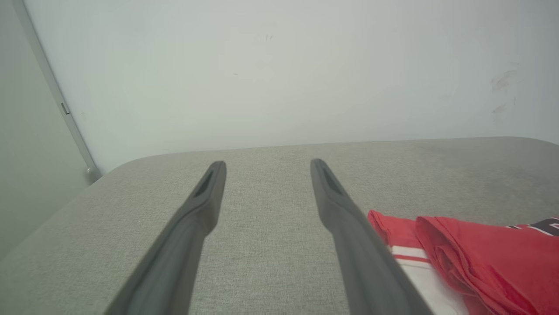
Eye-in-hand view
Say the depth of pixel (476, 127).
Approx. 708 millimetres
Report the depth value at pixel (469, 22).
Approx. 569 millimetres
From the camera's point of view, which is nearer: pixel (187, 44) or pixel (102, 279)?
Pixel (102, 279)
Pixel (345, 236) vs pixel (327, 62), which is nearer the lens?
Pixel (345, 236)
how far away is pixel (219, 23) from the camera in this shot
Approx. 574 millimetres
